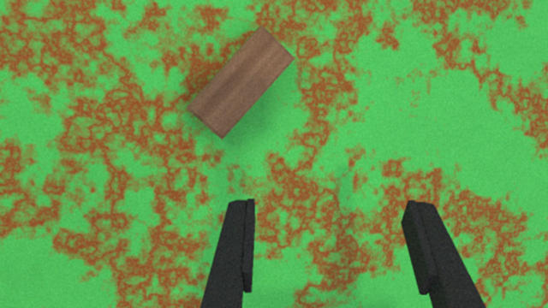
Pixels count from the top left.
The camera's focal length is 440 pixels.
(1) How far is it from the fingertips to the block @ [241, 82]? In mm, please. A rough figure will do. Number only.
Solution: 87
